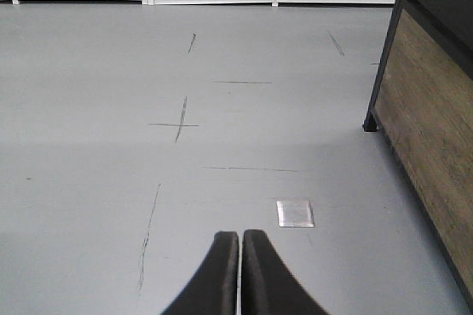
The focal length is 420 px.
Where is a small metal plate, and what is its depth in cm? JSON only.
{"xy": [295, 214], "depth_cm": 141.3}
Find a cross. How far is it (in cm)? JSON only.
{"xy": [180, 124], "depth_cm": 183.7}
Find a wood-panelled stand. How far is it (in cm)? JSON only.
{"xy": [445, 146], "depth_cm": 116.4}
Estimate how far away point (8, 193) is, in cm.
147.5
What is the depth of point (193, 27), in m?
2.77
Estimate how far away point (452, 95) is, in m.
1.13
